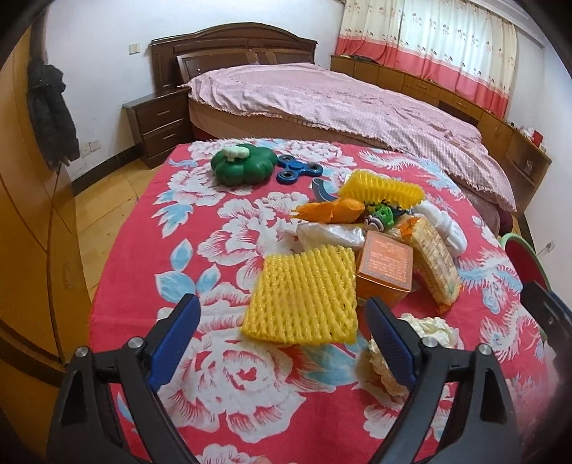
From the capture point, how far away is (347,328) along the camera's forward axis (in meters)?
0.12

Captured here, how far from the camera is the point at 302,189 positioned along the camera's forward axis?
0.925 feet

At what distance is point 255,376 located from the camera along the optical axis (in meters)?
0.13

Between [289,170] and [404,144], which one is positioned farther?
[404,144]

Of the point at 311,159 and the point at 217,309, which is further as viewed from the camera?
the point at 311,159

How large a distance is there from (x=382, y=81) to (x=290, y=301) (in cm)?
326.9

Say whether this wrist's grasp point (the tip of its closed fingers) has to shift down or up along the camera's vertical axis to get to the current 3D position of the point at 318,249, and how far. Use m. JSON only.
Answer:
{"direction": "up", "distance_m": 0.024}

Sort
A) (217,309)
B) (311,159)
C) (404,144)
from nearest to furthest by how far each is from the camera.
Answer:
(217,309), (311,159), (404,144)

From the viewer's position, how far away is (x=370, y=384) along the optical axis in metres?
0.13

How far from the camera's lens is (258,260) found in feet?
0.67

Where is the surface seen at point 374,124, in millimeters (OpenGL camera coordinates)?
(352, 433, -716)

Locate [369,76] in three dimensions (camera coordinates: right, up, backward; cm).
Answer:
(119.9, 222.4, -228.5)

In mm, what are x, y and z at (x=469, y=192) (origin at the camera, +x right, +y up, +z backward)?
(630, 149, -533)

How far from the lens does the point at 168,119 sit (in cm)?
122.1

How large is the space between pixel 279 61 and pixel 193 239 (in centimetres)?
244.5

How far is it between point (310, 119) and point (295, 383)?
894 mm

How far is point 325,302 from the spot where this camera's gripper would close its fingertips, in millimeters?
30

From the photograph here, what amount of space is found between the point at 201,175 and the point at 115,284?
19.6cm

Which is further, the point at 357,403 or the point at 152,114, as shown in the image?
the point at 152,114

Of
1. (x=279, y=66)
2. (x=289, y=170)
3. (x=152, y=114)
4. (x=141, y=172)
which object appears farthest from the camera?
(x=279, y=66)

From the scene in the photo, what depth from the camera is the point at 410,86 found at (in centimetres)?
200.0

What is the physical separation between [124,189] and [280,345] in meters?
1.55

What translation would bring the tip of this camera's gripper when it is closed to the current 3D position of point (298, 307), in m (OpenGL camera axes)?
(0.011, -0.014, -0.014)

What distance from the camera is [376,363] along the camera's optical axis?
0.12 meters

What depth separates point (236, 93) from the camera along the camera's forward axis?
1.05 meters

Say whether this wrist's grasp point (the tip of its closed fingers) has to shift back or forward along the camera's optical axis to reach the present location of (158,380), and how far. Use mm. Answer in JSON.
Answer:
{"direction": "back", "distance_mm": 72}

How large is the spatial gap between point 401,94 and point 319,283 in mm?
2326
